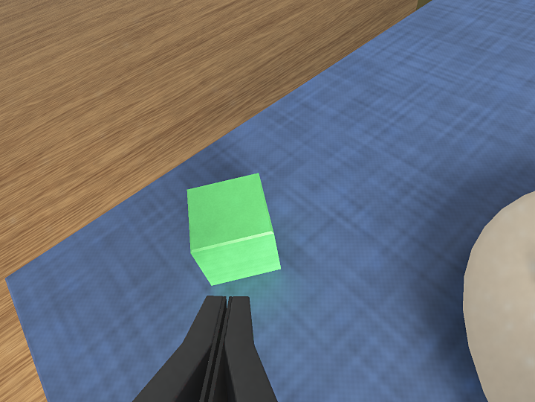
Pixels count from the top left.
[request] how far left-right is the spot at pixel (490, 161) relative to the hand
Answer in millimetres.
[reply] 138 right
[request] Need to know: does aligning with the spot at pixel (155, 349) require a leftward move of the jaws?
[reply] Yes.
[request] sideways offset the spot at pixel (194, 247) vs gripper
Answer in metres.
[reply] 0.02 left
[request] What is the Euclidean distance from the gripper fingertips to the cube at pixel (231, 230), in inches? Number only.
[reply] 2
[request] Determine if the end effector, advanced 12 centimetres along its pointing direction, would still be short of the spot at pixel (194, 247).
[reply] No.
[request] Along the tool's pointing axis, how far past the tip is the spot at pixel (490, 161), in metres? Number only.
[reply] 0.12
